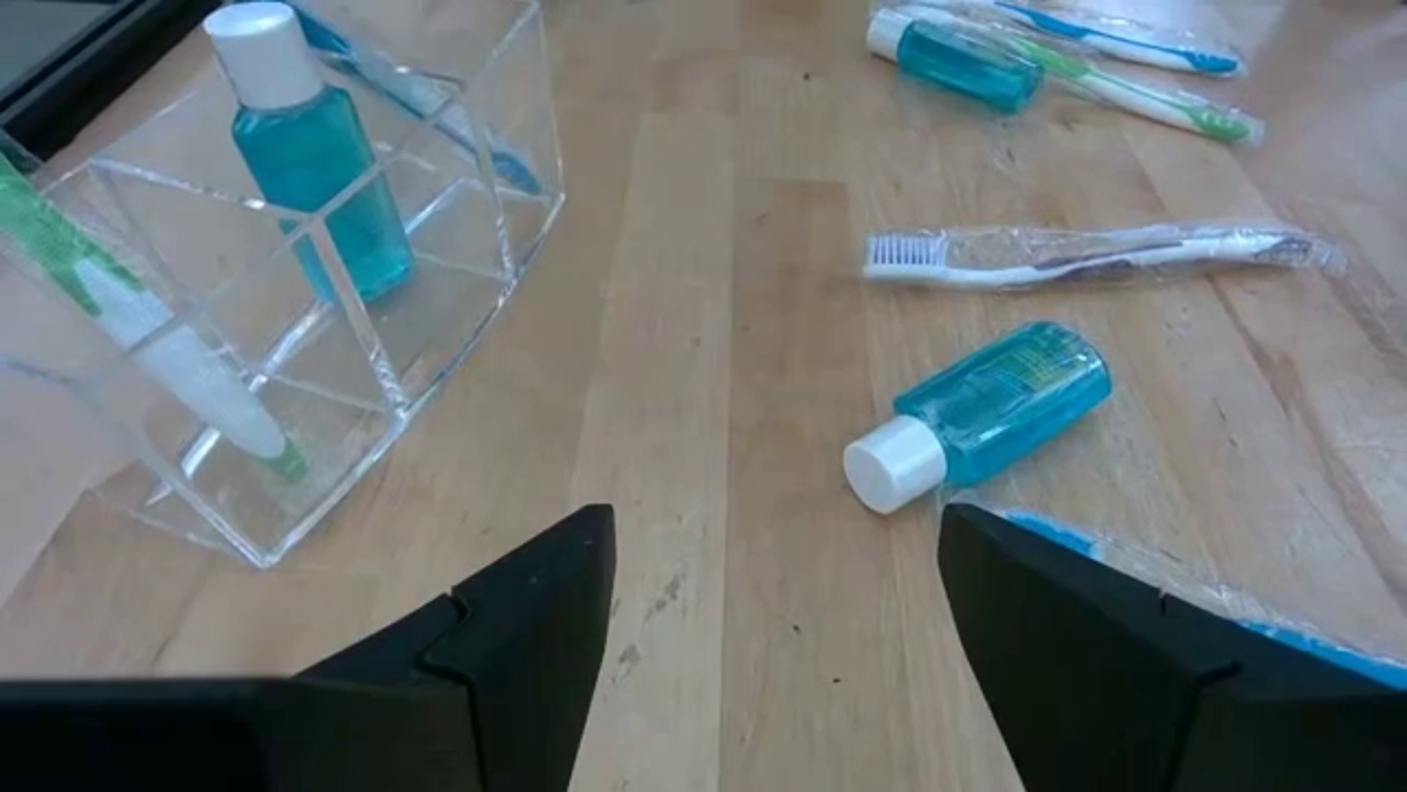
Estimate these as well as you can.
How far away from the viewer does the white cap at (895, 460) sit?
~19.6 cm
What's the grasp width for the small blue bottle at (1003, 399)?
~3.3 cm
need width of the white cap at (895, 460)
~2.8 cm
What distance is the blue-and-white toothbrush at (1183, 58) from the camera at?
~37.7 cm
